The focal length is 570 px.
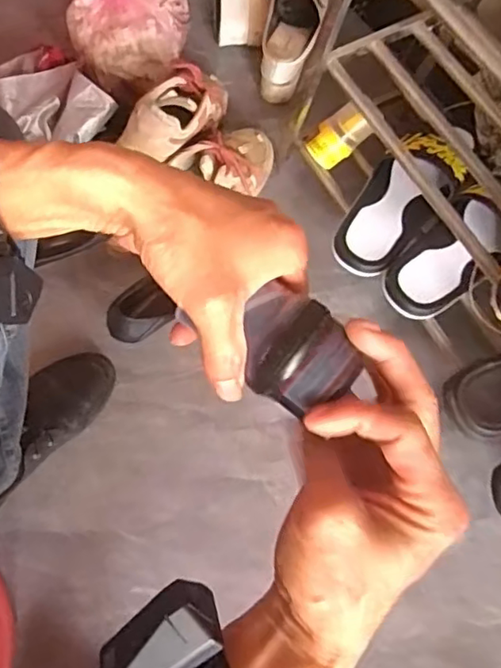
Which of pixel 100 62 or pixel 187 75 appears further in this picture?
pixel 100 62

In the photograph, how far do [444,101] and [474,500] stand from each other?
0.558 metres

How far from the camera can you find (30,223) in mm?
283

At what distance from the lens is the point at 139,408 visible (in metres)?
0.764

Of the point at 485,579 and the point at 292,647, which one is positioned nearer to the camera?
the point at 292,647

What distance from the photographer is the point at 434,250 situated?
0.768 metres

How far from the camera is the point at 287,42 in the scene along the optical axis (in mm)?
861

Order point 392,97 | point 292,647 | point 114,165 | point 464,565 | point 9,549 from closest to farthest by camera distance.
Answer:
point 114,165
point 292,647
point 9,549
point 464,565
point 392,97

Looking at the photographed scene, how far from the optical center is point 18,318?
0.274 meters

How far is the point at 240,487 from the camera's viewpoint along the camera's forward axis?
755 mm

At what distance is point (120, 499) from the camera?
28.59 inches

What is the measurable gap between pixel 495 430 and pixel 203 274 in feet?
1.853

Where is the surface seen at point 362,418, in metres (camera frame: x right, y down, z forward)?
(0.048, 0.037, 0.281)

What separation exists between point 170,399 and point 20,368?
0.853ft

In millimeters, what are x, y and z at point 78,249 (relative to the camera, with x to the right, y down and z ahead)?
(-234, -116, 733)

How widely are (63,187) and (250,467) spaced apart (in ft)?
1.848

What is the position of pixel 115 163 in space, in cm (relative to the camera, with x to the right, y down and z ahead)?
(-6.6, -8.3, 26.4)

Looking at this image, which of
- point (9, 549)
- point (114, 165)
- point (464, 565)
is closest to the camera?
point (114, 165)

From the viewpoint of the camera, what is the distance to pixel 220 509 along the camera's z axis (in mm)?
740

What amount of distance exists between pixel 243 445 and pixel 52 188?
559 millimetres

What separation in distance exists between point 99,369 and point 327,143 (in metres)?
0.438

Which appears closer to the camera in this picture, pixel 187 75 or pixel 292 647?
pixel 292 647

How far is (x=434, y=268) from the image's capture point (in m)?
0.762
